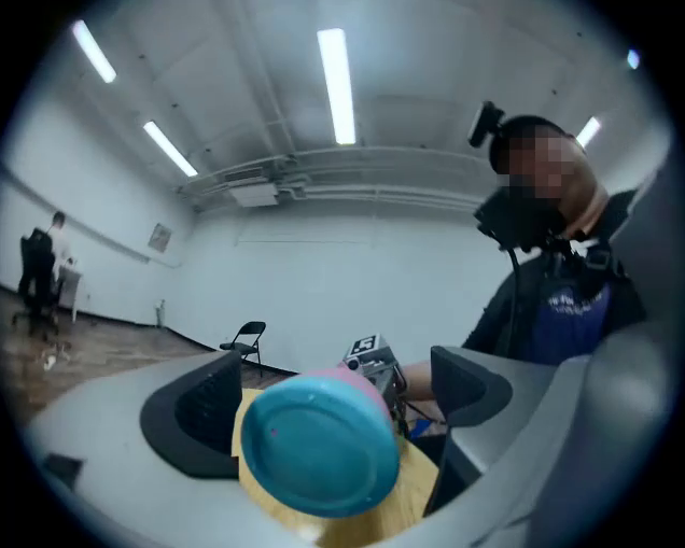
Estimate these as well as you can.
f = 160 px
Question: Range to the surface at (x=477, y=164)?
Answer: about 2.51 meters

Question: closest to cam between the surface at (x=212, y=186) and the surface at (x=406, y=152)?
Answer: the surface at (x=406, y=152)

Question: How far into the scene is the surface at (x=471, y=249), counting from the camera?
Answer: about 2.90 meters

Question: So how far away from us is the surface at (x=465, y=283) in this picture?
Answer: about 2.73 meters

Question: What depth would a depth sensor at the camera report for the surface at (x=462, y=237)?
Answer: about 3.00 meters

